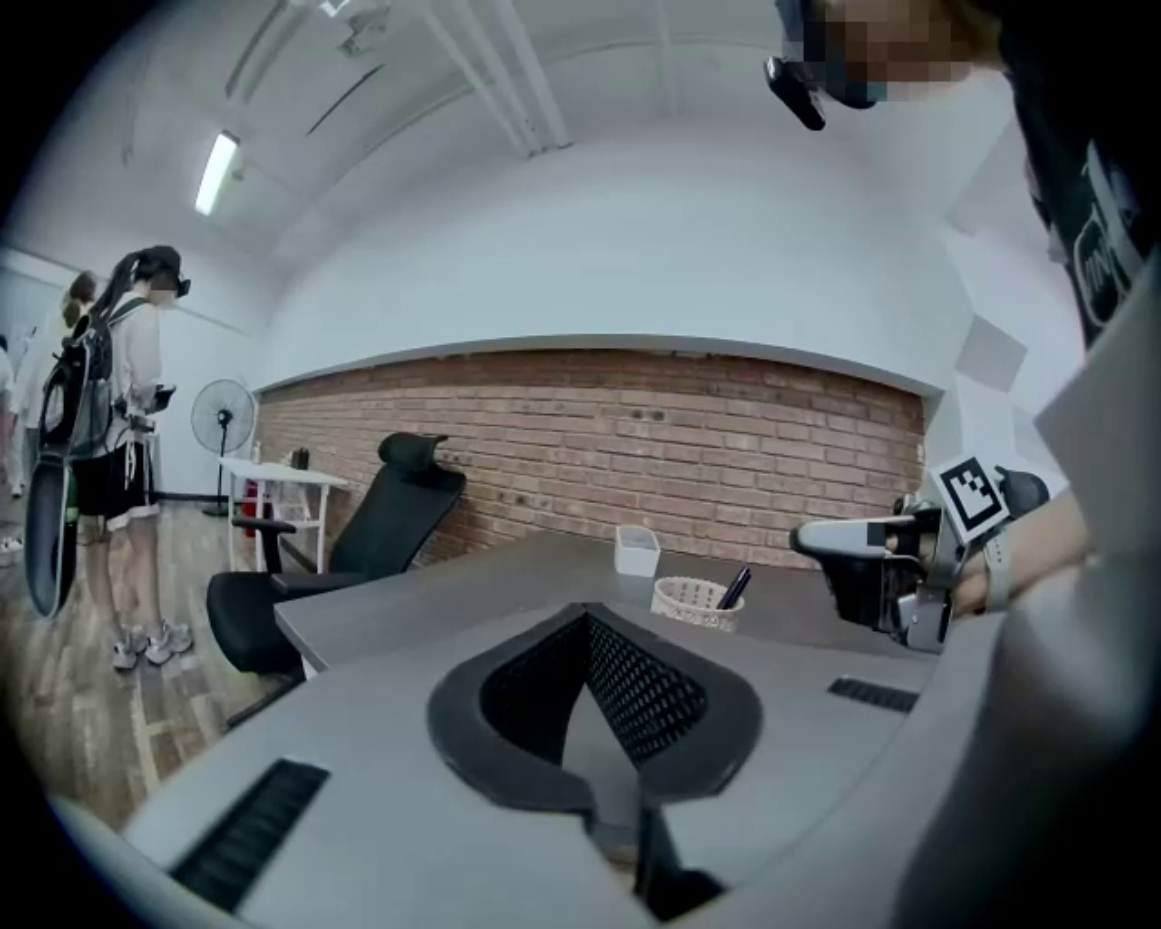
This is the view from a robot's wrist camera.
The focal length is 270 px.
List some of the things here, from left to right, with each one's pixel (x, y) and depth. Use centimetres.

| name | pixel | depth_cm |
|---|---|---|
| white plastic container | [637, 550] | 58.3 |
| white woven basket | [684, 599] | 28.1 |

